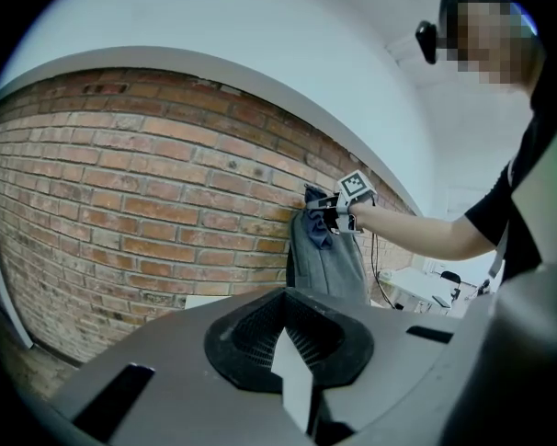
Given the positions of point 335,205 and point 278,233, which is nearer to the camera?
point 335,205

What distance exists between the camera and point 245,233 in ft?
1.434

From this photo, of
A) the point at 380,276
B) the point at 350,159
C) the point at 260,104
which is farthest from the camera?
the point at 380,276

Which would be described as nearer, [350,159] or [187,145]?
[187,145]

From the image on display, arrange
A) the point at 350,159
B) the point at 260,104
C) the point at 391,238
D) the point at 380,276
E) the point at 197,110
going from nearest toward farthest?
the point at 391,238 < the point at 197,110 < the point at 260,104 < the point at 350,159 < the point at 380,276

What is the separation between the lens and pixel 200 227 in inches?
14.75

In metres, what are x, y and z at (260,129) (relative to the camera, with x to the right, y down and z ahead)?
(-0.059, -0.305, 0.397)

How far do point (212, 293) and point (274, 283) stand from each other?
0.755 feet

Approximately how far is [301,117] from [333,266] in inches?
18.86

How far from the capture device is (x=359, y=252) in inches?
17.46

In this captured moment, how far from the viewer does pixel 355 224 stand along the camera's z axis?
0.332 metres

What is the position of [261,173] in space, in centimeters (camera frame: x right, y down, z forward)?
(-5.5, -15.9, 42.8)

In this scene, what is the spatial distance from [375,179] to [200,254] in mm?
955

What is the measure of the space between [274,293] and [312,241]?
0.960 ft

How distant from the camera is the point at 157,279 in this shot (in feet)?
1.089

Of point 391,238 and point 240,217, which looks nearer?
point 391,238

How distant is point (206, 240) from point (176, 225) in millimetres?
95

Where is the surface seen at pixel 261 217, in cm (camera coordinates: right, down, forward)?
(-5.6, -1.8, 45.2)

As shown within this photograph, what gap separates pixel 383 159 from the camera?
495 millimetres

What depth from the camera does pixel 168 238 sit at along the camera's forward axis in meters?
0.337

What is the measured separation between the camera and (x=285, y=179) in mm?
468

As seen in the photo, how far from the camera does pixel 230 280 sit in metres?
0.438

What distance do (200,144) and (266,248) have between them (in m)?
0.387
